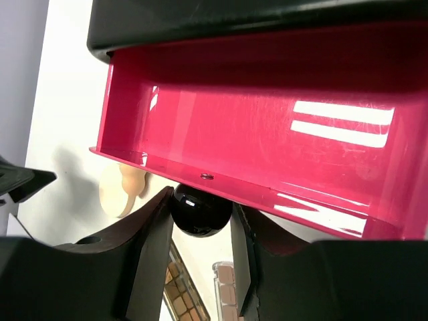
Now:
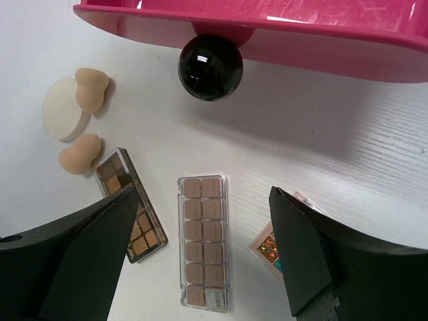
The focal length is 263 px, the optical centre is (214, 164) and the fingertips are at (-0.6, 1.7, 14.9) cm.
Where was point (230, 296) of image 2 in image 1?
out of view
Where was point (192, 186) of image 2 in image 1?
[226, 272]
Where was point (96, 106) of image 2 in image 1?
[139, 190]
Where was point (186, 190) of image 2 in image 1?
[220, 275]
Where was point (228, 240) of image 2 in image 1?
out of view
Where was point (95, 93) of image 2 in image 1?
[137, 181]
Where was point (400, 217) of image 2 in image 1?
out of view
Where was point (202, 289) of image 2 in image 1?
out of view
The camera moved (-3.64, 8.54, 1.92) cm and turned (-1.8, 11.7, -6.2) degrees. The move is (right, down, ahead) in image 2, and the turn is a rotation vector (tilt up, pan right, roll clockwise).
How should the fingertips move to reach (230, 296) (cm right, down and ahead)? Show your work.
Match in image 1: out of view, so can't triangulate
Depth ≈ 25.0 cm
Right of the camera ≈ 1.6 cm
Down from the camera ≈ 12.7 cm
Offset = (right, down, depth) - fingertips = (1.6, 12.7, 25.0) - (-0.6, 1.7, 14.9) = (2.2, 11.0, 10.1) cm
Between the fingers? no
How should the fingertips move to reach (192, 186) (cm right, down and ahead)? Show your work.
Match in image 1: (226, 272)
Lens distortion: small
With the camera's turn undone = (226, 272) rotated by (1.8, -11.7, 6.2) degrees = (161, 262)
Shift in y = 262 - 186 = 76 px
Pixels from centre = 262 - 164 = 98 px
Depth = (focal length · move down - pixels from centre · move ahead) / shift = (263 · 8.54 - 98 · 1.92) / 76 = (2246.02 - 188.16) / 76 = 2057.86 / 76 = 27.1 cm
Right of the camera = (x - centre x) · depth / focal length = (192 - 214) · 27.1 / 263 = -2.3 cm
Down from the camera = (y - centre y) · depth / focal length = (186 - 164) · 27.1 / 263 = 2.3 cm
Offset = (right, down, depth) - fingertips = (-2.3, 2.3, 27.1) - (-0.6, 1.7, 14.9) = (-1.7, 0.6, 12.2) cm
Between the fingers? no
